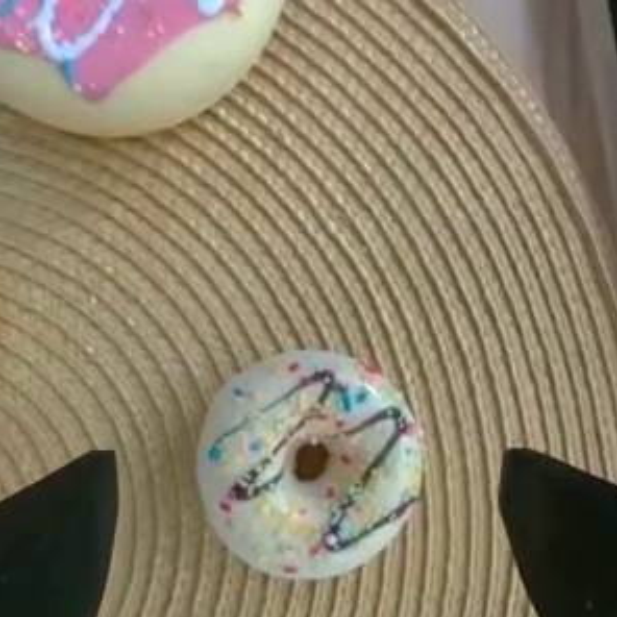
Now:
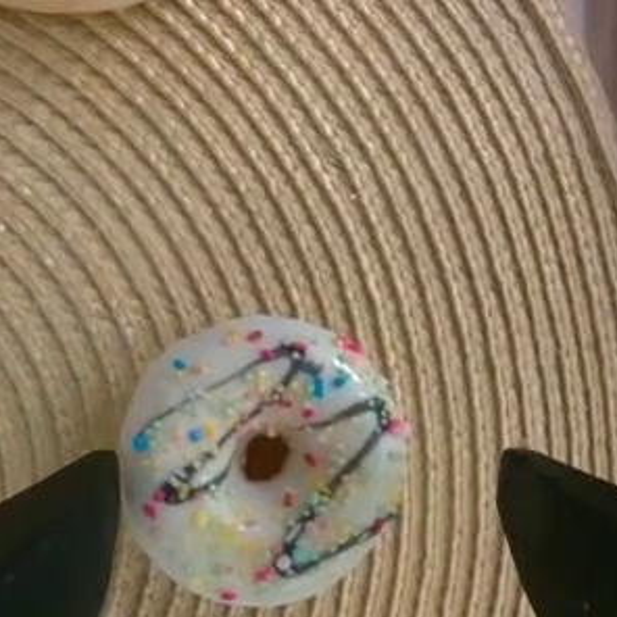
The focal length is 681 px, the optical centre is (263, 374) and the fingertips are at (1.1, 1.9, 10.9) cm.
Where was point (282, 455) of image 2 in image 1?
[324, 458]
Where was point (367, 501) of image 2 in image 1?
[393, 488]
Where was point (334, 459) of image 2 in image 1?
[364, 458]
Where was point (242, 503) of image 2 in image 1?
[295, 496]
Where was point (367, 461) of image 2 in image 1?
[390, 457]
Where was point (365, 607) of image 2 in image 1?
[404, 579]
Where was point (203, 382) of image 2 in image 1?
[257, 405]
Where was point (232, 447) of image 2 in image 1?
[284, 453]
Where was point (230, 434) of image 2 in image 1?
[282, 444]
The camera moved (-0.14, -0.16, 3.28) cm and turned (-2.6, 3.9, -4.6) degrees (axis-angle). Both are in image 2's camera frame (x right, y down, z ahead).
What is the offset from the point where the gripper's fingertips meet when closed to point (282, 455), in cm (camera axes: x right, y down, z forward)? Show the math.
Match in image 1: (324, 458)
Lens distortion: small
Without the rotation = (324, 458) rotated by (2.6, -3.9, 4.6) degrees = (272, 429)
Disparity in y = 429 − 455 = -26 px
Pixels from centre = 429 − 374 = 55 px
Depth = (focal length × move down − pixels from centre × move ahead) ÷ disparity = (681 × (-0.16) − 55 × 3.28) ÷ (-26) = (-108.96 − 180.4) ÷ (-26) = -289.36 ÷ (-26) = 11.1 cm
Right of the camera = (x − centre x) × depth ÷ focal length = (282 − 263) × 11.1 ÷ 681 = 0.3 cm
Down from the camera = (y − centre y) × depth ÷ focal length = (455 − 374) × 11.1 ÷ 681 = 1.3 cm
From the fingertips = (right, down, depth) − fingertips = (0.3, 1.3, 11.1) − (1.1, 1.9, 10.9) = (-0.8, -0.6, 0.2) cm
Is that point where the fingertips would close? yes
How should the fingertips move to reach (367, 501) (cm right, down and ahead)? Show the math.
Match in image 1: (393, 488)
Lens distortion: small
Without the rotation = (393, 488) rotated by (2.6, -3.9, 4.6) degrees = (337, 464)
Disparity in y = 464 − 501 = -37 px
Pixels from centre = 464 − 374 = 90 px
Depth = (focal length × move down − pixels from centre × move ahead) ÷ disparity = (681 × (-0.16) − 90 × 3.28) ÷ (-37) = (-108.96 − 295.2) ÷ (-37) = -404.16 ÷ (-37) = 10.9 cm
Right of the camera = (x − centre x) × depth ÷ focal length = (367 − 263) × 10.9 ÷ 681 = 1.7 cm
Down from the camera = (y − centre y) × depth ÷ focal length = (501 − 374) × 10.9 ÷ 681 = 2.0 cm
From the fingertips = (right, down, depth) − fingertips = (1.7, 2.0, 10.9) − (1.1, 1.9, 10.9) = (0.6, 0.1, 0.0) cm
Is that point where the fingertips would close? yes
